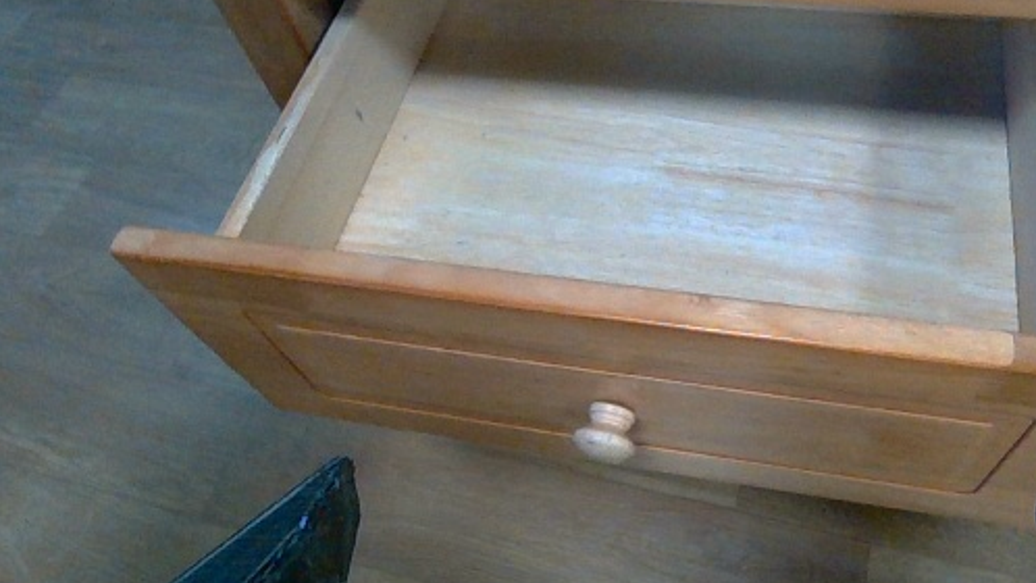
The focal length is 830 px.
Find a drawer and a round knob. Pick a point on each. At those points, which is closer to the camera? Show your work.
Drawer: pixel (801, 236), depth ≈ 40.8 cm
Round knob: pixel (606, 444), depth ≈ 31.3 cm
Comparison: 31.3 < 40.8
Closer to the camera: round knob
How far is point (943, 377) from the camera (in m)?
0.26
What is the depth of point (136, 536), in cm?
68.3
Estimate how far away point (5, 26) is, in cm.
105.0
